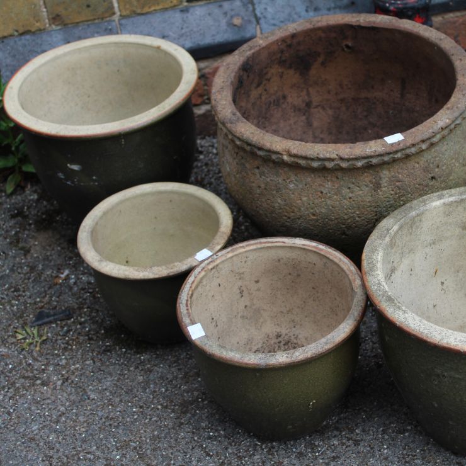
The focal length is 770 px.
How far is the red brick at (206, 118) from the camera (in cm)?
459.8
